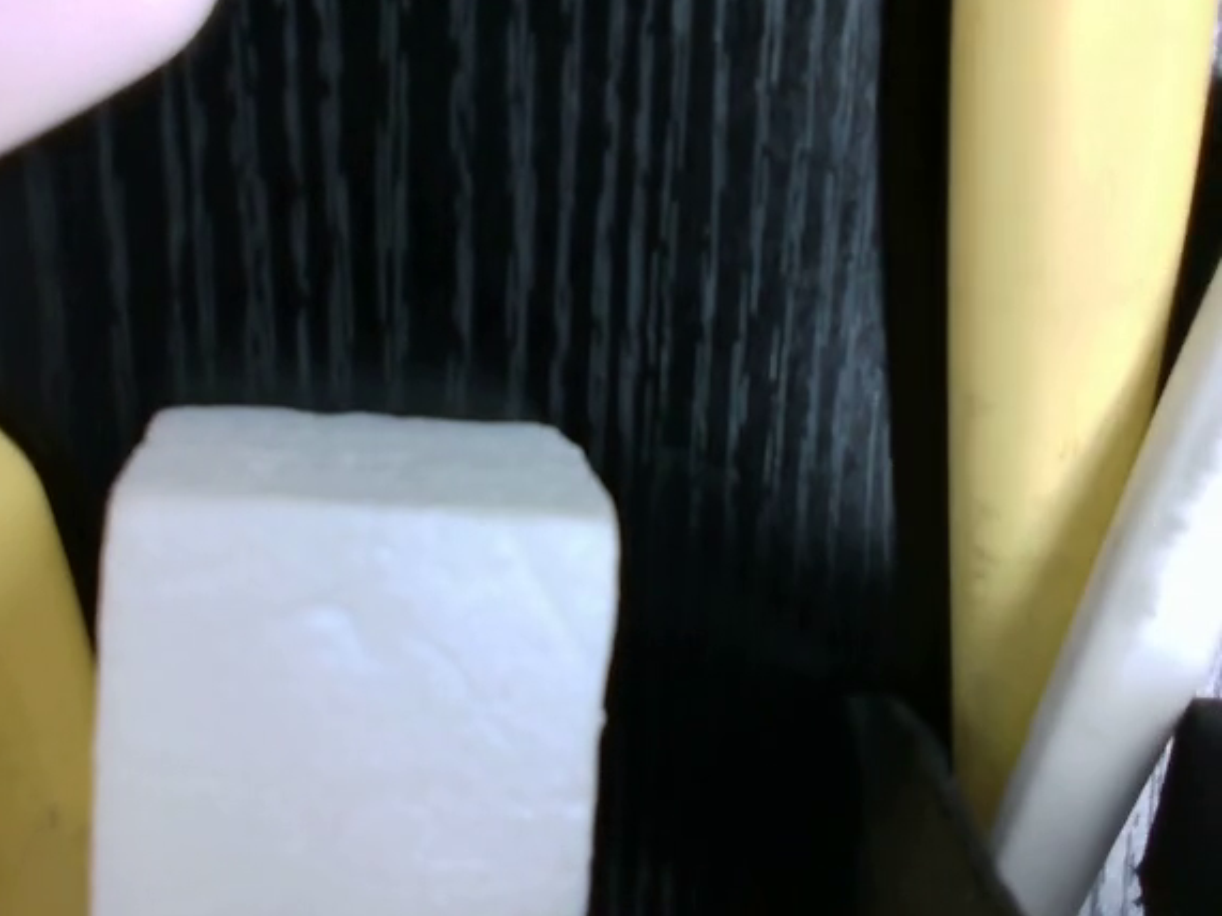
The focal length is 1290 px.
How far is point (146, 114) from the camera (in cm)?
9.9
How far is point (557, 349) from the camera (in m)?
0.109
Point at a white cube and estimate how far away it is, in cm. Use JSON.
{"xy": [358, 608], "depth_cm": 8.6}
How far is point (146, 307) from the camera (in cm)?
10.2
